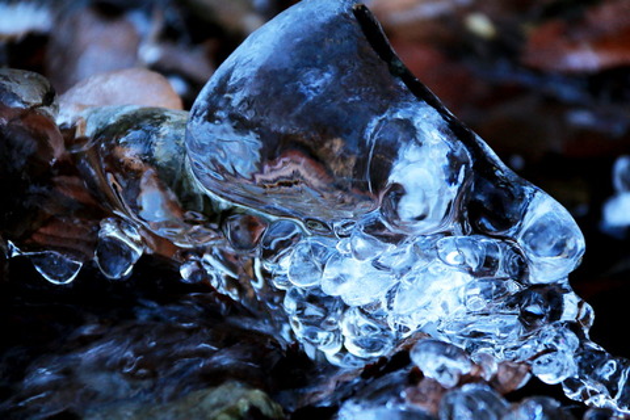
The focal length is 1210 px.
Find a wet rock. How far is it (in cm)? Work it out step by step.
Position in the image: (117, 92)
Opposite edges: (59, 100), (171, 85)
Size in the image = √((171 - 59)² + (100 - 85)²) = 113 px
True size ≈ 5.1 cm
Distance = focal length × true size / size in the image = 1210 × 5.1 / 113 = 54.6 cm
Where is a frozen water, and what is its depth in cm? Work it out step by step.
Position in the image: (441, 361)
Opposite edges: (412, 349), (469, 373)
Size in the image = √((469 - 412)² + (373 - 349)²) = 62 px
True size ≈ 2.2 cm
Distance = focal length × true size / size in the image = 1210 × 2.2 / 62 = 42.9 cm
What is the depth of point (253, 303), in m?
0.485
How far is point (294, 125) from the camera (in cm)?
42.2
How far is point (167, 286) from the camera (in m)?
0.495
